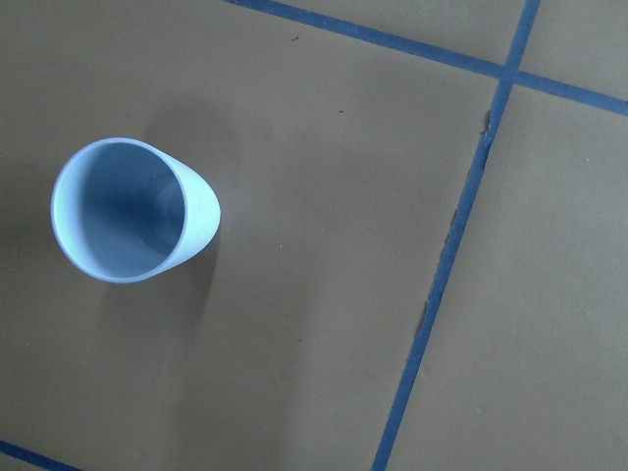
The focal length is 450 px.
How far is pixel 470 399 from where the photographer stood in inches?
13.42

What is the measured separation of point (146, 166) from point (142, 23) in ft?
0.420

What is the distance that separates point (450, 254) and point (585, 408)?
15.1 centimetres

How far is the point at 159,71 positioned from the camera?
1.147 ft

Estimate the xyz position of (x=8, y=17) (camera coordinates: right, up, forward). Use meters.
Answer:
(-0.243, 0.172, 0.357)

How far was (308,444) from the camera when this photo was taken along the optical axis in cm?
35.1

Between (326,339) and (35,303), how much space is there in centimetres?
23.4

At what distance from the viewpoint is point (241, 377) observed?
1.157ft

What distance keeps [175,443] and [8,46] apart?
0.341 meters

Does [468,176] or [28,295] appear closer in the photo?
[468,176]

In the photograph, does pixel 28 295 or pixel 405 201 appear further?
pixel 28 295

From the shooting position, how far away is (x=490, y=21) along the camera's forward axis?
1.086ft

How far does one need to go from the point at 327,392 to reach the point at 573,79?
0.294 m

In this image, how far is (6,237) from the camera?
36.3 cm

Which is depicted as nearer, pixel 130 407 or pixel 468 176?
pixel 468 176

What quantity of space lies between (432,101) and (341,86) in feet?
0.222

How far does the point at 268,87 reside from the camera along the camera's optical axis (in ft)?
1.128

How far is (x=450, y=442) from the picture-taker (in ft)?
1.126

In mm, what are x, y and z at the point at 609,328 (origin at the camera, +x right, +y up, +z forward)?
(216, -69, 332)

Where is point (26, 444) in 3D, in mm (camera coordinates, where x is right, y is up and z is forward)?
(-235, -171, 367)

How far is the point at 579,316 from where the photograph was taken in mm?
333
